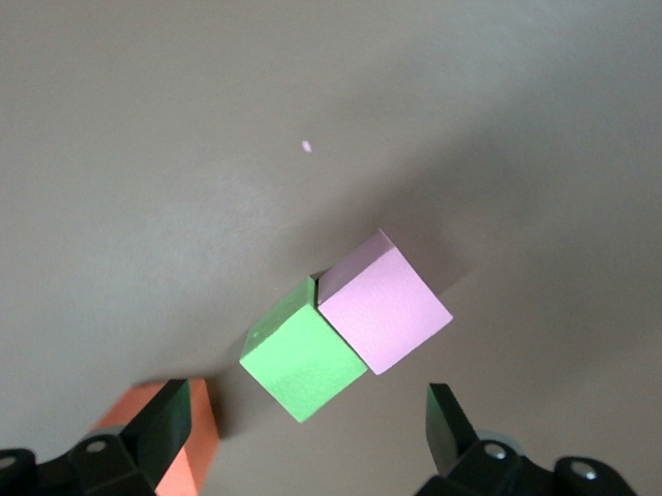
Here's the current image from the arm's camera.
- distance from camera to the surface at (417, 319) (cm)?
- about 25 cm
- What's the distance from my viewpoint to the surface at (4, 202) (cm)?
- about 29 cm
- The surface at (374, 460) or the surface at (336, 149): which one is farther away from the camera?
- the surface at (374, 460)
